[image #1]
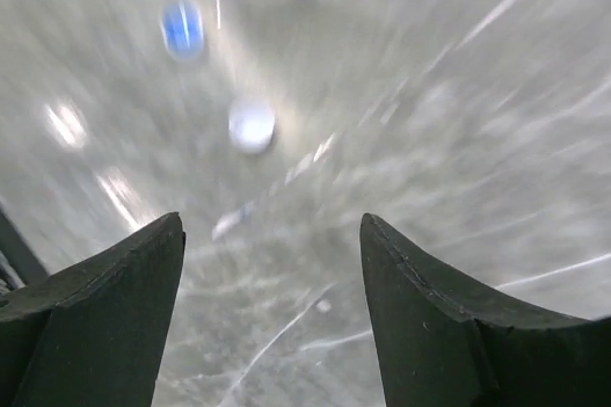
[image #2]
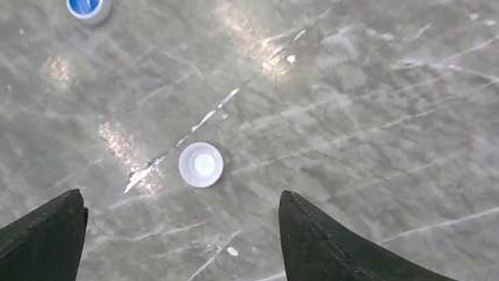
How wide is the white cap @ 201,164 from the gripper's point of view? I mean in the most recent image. About 1.3 inches.
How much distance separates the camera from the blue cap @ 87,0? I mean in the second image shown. I'd estimate 13.0 inches.
